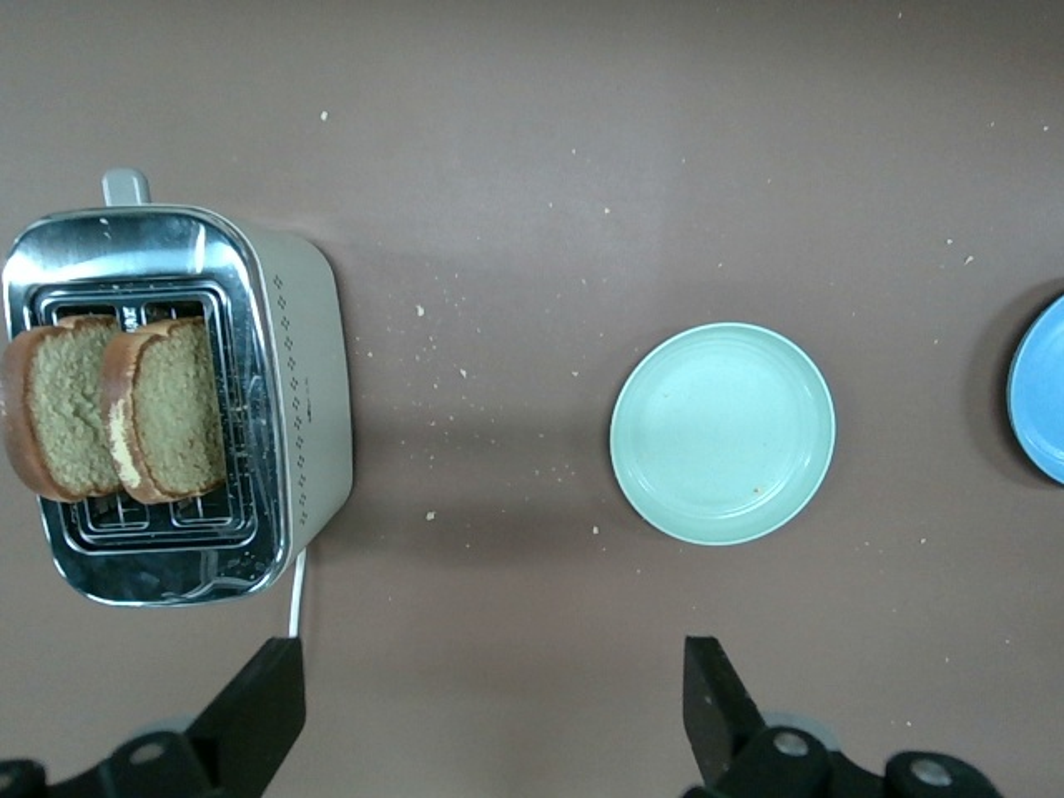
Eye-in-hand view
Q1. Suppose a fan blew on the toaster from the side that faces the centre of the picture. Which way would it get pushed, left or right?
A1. Left

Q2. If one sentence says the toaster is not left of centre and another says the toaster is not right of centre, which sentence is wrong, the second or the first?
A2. The first

